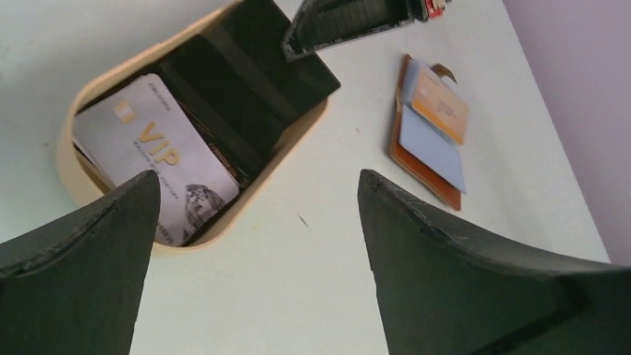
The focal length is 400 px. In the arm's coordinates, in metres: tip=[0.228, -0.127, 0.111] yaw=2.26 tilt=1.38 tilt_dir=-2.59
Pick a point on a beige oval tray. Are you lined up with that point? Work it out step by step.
Beige oval tray: pixel (82, 184)
Where the gripper would land if lowered straight down: (169, 224)
Offset right in the picture: about -0.048 m
Offset up in the picture: about 0.009 m
Picture right, in the arm's axes = (cos(yaw), sin(yaw)) = (cos(2.26), sin(2.26)) = (-0.636, 0.772)
Picture up, in the arm's axes = (-sin(yaw), cos(yaw)) = (-0.772, -0.636)
Move = offset right * picture right + offset up * picture up = -0.048 * (-0.636, 0.772) + 0.009 * (-0.772, -0.636) = (0.024, -0.043) m
New position = tip + move = (0.228, -0.127) + (0.024, -0.043) = (0.252, -0.170) m
Length of the move = sqrt(0.024^2 + (-0.043)^2) = 0.049 m
Lined up (within 0.02 m)? 0.049 >= 0.02, so no
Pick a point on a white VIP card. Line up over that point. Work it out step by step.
White VIP card: pixel (135, 132)
Where the gripper would land if lowered straight down: (169, 224)
Offset right in the picture: about -0.025 m
Offset up in the picture: about 0.045 m
Picture right, in the arm's axes = (cos(yaw), sin(yaw)) = (cos(2.26), sin(2.26)) = (-0.636, 0.772)
Picture up, in the arm's axes = (-sin(yaw), cos(yaw)) = (-0.772, -0.636)
Move = offset right * picture right + offset up * picture up = -0.025 * (-0.636, 0.772) + 0.045 * (-0.772, -0.636) = (-0.019, -0.048) m
New position = tip + move = (0.228, -0.127) + (-0.019, -0.048) = (0.209, -0.175) m
Length of the move = sqrt((-0.019)^2 + (-0.048)^2) = 0.052 m
Already lined up (within 0.02 m)? 0.052 >= 0.02, so no
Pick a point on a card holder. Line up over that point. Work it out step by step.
Card holder: pixel (448, 195)
Where the gripper would land if lowered straight down: (169, 224)
Offset right in the picture: about 0.285 m
Offset up in the picture: about 0.064 m
Picture right, in the arm's axes = (cos(yaw), sin(yaw)) = (cos(2.26), sin(2.26)) = (-0.636, 0.772)
Picture up, in the arm's axes = (-sin(yaw), cos(yaw)) = (-0.772, -0.636)
Move = offset right * picture right + offset up * picture up = 0.285 * (-0.636, 0.772) + 0.064 * (-0.772, -0.636) = (-0.231, 0.179) m
New position = tip + move = (0.228, -0.127) + (-0.231, 0.179) = (-0.003, 0.052) m
Length of the move = sqrt((-0.231)^2 + 0.179^2) = 0.292 m
Already lined up (within 0.02 m)? 0.292 >= 0.02, so no
